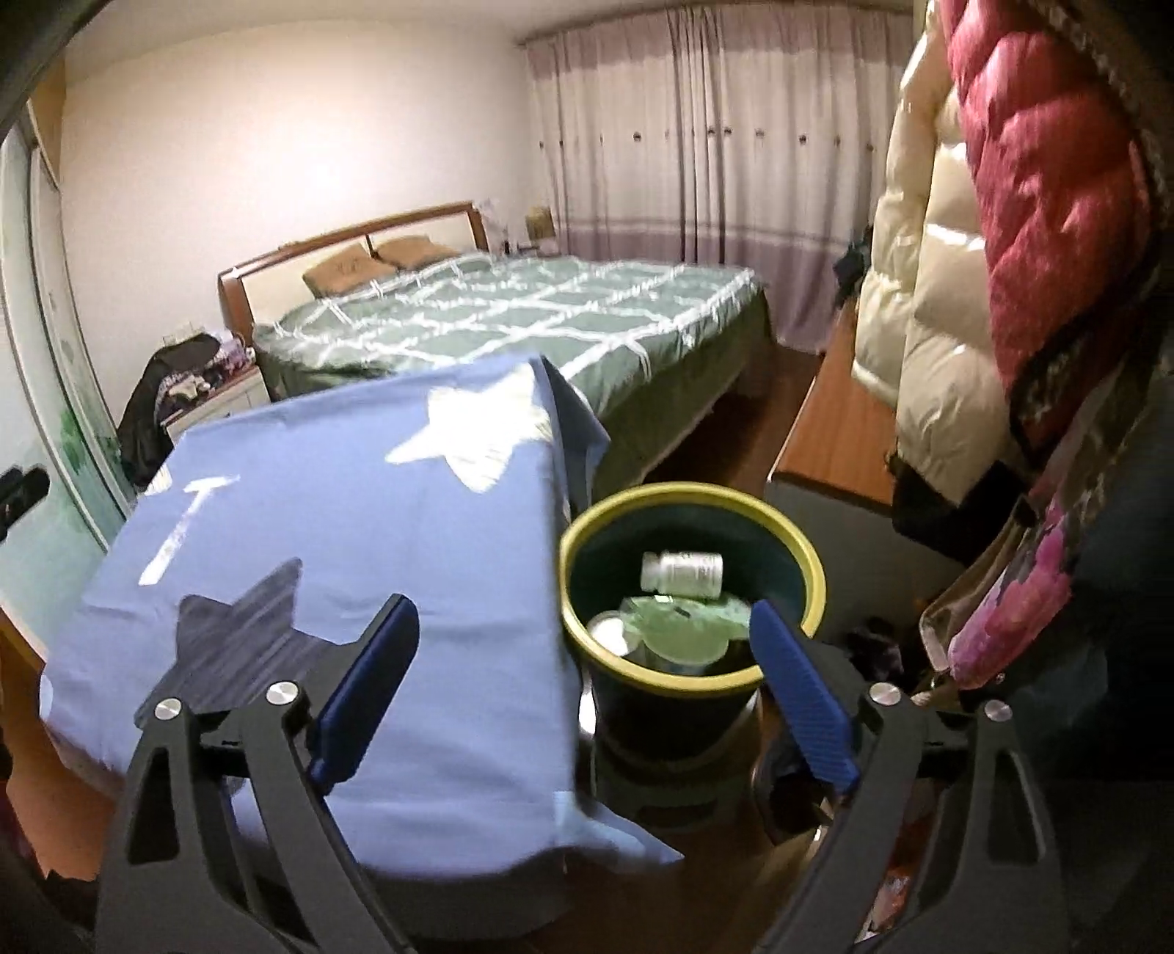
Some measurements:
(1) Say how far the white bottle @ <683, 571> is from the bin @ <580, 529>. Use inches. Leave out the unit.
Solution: 4.4
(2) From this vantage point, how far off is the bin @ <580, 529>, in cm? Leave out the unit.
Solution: 41.5
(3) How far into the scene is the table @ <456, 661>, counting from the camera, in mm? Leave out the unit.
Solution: 256
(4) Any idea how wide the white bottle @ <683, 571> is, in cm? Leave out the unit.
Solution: 4.5
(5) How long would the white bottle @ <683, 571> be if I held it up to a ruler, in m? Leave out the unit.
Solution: 0.082
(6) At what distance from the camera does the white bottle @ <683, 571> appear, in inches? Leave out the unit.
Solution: 17.1
